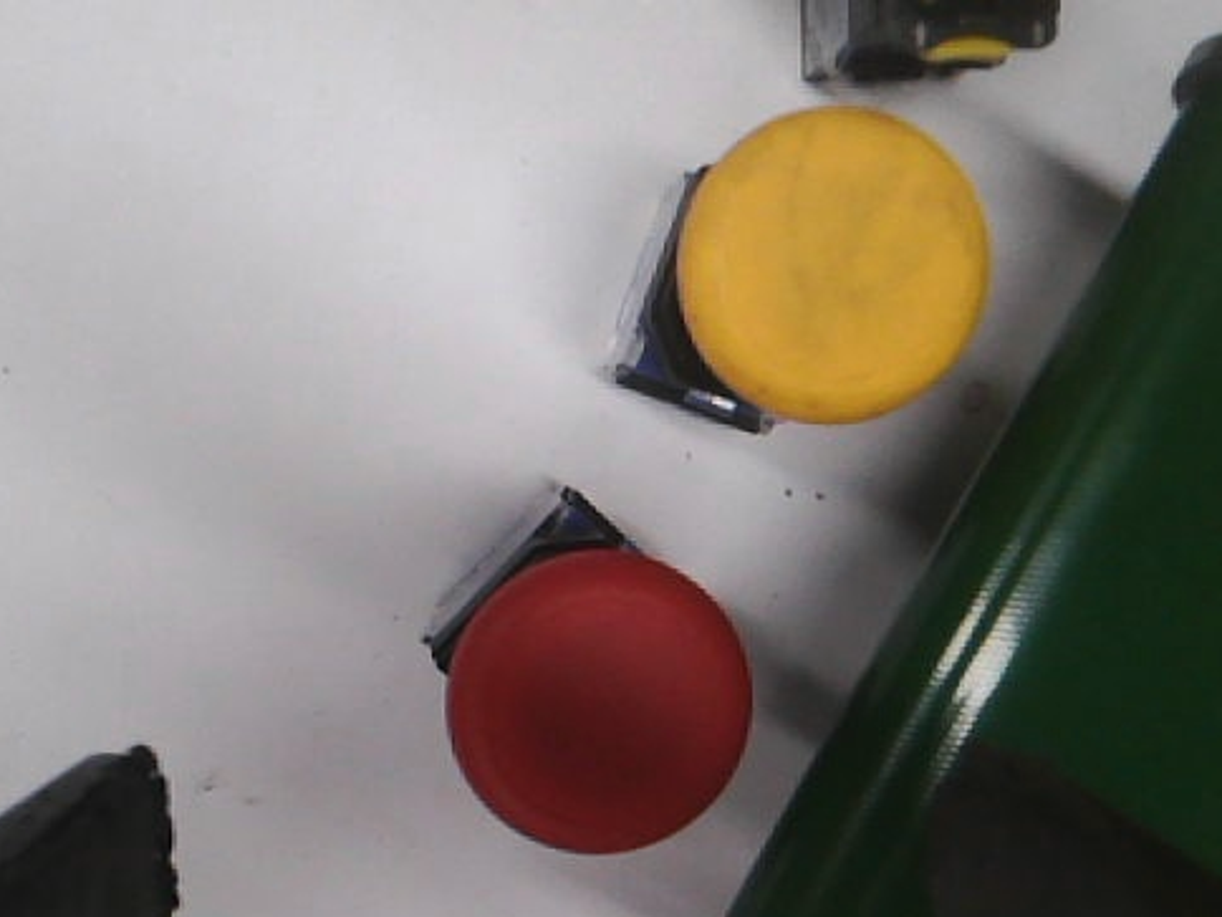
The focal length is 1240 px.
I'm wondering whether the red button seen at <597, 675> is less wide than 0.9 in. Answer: No
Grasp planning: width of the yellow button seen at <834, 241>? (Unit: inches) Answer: ~1.5 in
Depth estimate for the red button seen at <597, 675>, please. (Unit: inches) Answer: ~6.0 in
